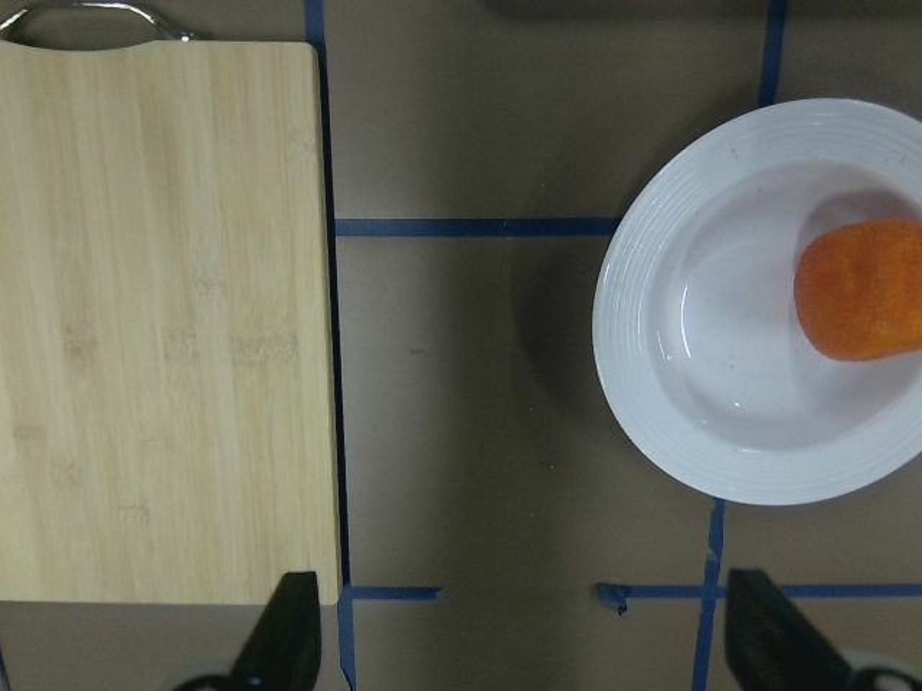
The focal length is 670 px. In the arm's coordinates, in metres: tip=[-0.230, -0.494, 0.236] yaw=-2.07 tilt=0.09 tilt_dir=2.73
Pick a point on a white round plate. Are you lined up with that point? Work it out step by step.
White round plate: at (718, 387)
Going straight down, the gripper lands at: (485, 362)
Gap right in the image ≈ 0.136 m
Gap up in the image ≈ -0.016 m
Image right, in the arm's axes = (cos(yaw), sin(yaw)) = (cos(-2.07), sin(-2.07)) = (-0.479, -0.878)
Image up, in the arm's axes = (-sin(yaw), cos(yaw)) = (0.878, -0.479)
Move = gap right × image right + gap up × image up = 0.136 × (-0.479, -0.878) + (-0.016) × (0.878, -0.479) = (-0.079, -0.112) m
Target = tip + move = (-0.230, -0.494) + (-0.079, -0.112) = (-0.309, -0.606) m
Distance to move = √((-0.079)² + (-0.112)²) = 0.137 m
Lined up (within 0.02 m)? 0.137 ≥ 0.02, so no
